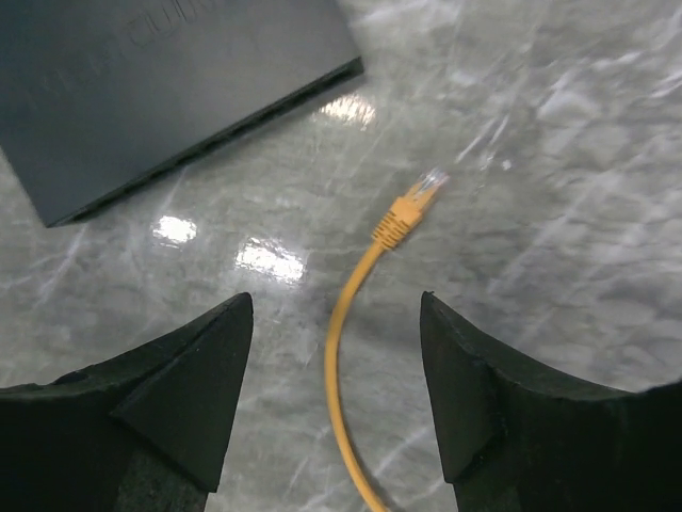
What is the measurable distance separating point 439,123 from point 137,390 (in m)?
0.162

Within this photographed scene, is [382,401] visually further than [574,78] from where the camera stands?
Yes

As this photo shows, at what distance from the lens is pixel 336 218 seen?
7.87 inches

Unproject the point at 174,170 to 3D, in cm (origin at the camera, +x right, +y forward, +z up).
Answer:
(-8.5, 20.2, 4.0)

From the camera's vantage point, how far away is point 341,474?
8.83 inches

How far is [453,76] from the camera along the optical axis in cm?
18.4

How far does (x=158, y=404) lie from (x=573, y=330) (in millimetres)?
188

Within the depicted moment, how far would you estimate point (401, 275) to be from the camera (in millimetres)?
202

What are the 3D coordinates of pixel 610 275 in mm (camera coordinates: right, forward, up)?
(122, 194, -10)

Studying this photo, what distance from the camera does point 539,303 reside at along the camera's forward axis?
0.653ft

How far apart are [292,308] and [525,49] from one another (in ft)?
0.522

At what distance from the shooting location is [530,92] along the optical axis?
183mm

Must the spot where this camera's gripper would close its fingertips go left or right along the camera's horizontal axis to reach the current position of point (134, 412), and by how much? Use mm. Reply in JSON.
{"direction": "left", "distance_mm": 31}

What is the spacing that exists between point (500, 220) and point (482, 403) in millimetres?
130

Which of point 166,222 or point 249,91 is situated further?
point 166,222

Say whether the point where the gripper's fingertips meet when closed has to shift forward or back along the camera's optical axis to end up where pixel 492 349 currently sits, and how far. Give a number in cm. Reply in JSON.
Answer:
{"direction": "back", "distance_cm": 5.3}

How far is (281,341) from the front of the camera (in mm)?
214

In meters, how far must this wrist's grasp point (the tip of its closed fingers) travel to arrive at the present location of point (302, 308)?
0.063

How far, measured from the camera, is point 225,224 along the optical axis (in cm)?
20.5

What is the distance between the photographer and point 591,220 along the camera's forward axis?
190 mm

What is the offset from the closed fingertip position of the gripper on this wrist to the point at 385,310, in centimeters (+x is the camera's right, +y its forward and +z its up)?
(2.3, 5.7, -1.0)

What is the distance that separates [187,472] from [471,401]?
65 millimetres

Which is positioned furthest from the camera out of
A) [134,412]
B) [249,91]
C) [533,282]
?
[533,282]

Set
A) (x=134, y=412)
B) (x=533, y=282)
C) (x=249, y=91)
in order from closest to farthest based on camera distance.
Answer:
(x=134, y=412) → (x=249, y=91) → (x=533, y=282)

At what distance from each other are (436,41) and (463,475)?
0.169 m

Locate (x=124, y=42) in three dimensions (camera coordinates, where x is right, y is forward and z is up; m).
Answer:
(-0.092, 0.170, 0.086)

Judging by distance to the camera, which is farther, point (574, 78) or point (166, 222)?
point (166, 222)
